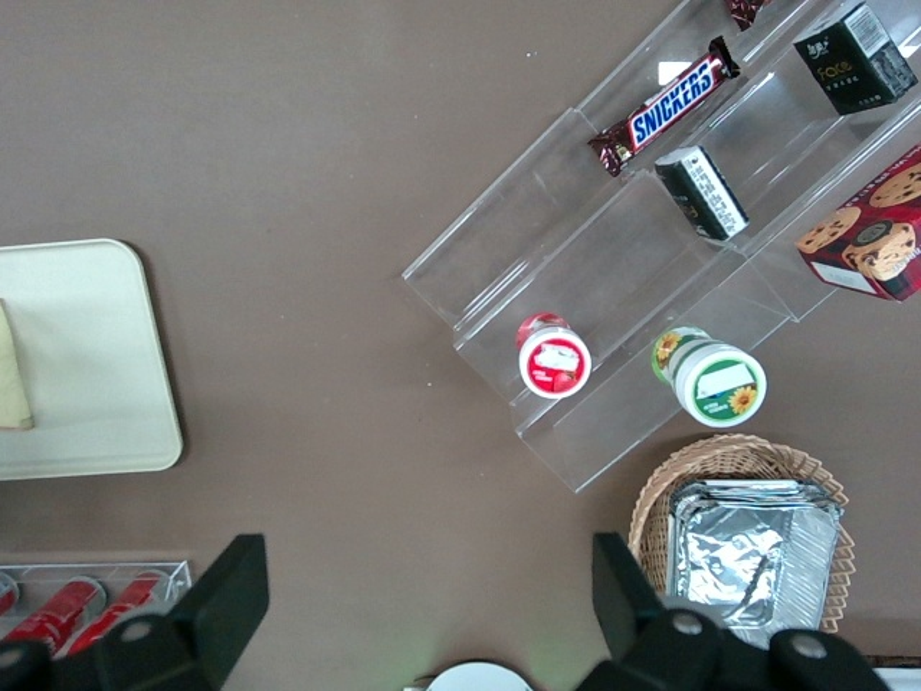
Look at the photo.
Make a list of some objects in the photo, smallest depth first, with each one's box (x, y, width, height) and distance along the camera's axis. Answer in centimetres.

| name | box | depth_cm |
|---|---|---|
| white tub with sunflower | [652, 327, 115, 101] | 35.2 |
| red and white cup | [517, 312, 74, 87] | 38.5 |
| small black box | [655, 147, 93, 93] | 41.4 |
| chocolate bar | [589, 37, 151, 139] | 47.3 |
| clear plastic bin | [404, 0, 517, 491] | 57.8 |
| round wicker basket | [629, 435, 226, 197] | 62.0 |

